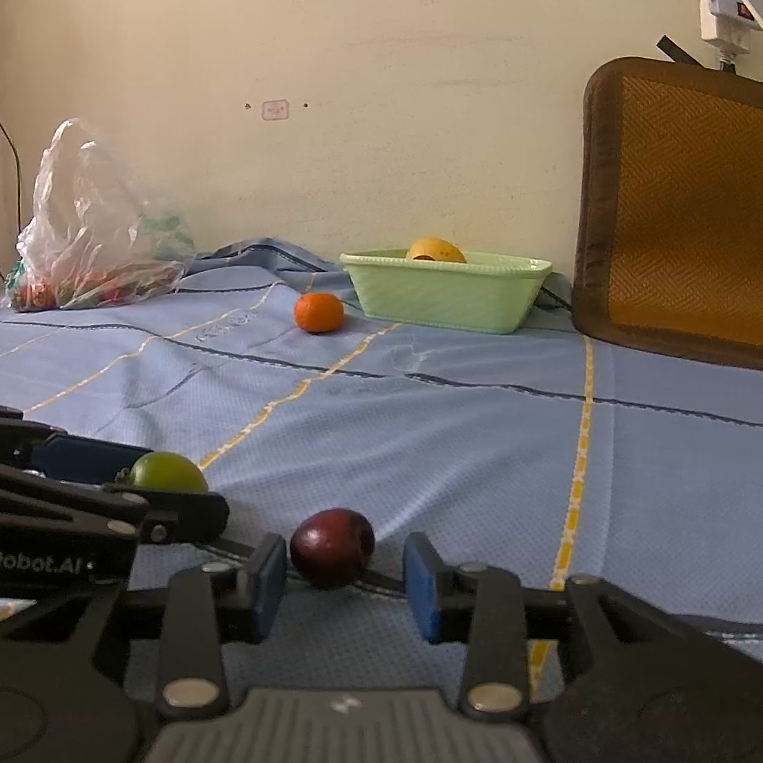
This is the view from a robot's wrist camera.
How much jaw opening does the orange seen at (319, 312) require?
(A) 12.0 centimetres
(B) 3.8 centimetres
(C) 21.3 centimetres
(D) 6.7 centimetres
(B)
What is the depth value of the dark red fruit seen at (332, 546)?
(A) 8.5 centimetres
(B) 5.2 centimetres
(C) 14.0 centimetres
(C)
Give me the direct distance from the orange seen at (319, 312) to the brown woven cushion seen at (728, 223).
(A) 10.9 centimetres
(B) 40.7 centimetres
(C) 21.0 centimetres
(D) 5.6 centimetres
(B)
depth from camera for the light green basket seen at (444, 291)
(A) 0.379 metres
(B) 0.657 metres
(A)
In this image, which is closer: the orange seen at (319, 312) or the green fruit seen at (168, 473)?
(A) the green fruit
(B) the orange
(A)
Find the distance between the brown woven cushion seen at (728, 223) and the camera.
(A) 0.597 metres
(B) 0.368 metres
(B)
